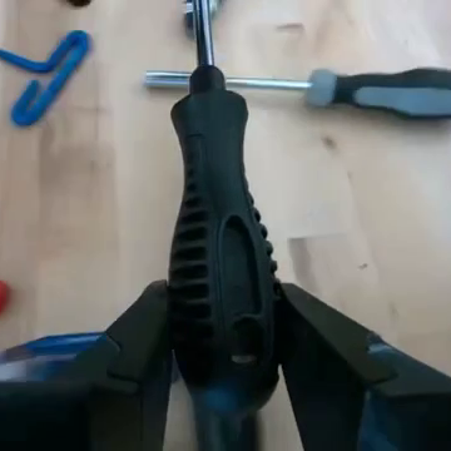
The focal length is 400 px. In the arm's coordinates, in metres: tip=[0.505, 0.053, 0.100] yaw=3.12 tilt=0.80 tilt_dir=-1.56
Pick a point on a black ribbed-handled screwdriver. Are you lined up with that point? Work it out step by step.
Black ribbed-handled screwdriver: pixel (221, 281)
Where the gripper would land, going straight down: (227, 294)
Error right in the picture ≈ -0.003 m
Error up in the picture ≈ -0.003 m
Picture right, in the arm's axes = (cos(yaw), sin(yaw)) = (cos(3.12), sin(3.12)) = (-1.000, 0.022)
Picture up, in the arm's axes = (-sin(yaw), cos(yaw)) = (-0.022, -1.000)
Move = error right * picture right + error up * picture up = -0.003 * (-1.000, 0.022) + (-0.003) * (-0.022, -1.000) = (0.003, 0.003) m
Target = tip + move = (0.505, 0.053) + (0.003, 0.003) = (0.508, 0.056) m
Length of the move = sqrt(0.003^2 + 0.003^2) = 0.004 m
Lined up (within 0.02 m)? 0.004 < 0.02, so yes
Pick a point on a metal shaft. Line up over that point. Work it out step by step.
Metal shaft: pixel (207, 57)
Where the gripper would land, going straight down: (227, 294)
Error right in the picture ≈ -0.005 m
Error up in the picture ≈ 0.066 m
Picture right, in the arm's axes = (cos(yaw), sin(yaw)) = (cos(3.12), sin(3.12)) = (-1.000, 0.022)
Picture up, in the arm's axes = (-sin(yaw), cos(yaw)) = (-0.022, -1.000)
Move = error right * picture right + error up * picture up = -0.005 * (-1.000, 0.022) + 0.066 * (-0.022, -1.000) = (0.004, -0.066) m
Target = tip + move = (0.505, 0.053) + (0.004, -0.066) = (0.509, -0.013) m
Length of the move = sqrt(0.004^2 + (-0.066)^2) = 0.066 m
Lined up to begin with (within 0.02 m)? 0.066 >= 0.02, so no
